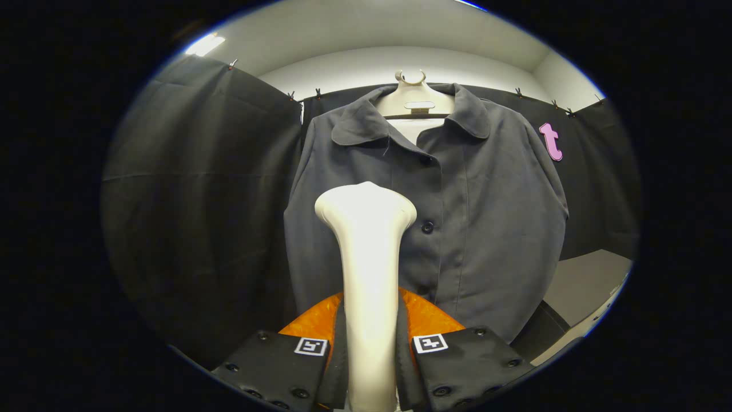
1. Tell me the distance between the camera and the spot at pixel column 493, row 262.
21.0 centimeters
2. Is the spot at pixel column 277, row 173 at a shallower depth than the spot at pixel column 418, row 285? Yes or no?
no
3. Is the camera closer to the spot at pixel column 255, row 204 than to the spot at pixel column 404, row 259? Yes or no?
no
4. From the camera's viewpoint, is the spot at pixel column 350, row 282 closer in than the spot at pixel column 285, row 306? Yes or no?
yes
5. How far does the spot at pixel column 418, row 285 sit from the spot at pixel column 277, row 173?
90.1 centimeters
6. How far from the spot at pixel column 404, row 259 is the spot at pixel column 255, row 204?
73.1 centimeters
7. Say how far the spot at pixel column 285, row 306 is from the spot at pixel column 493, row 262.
96.4 centimeters
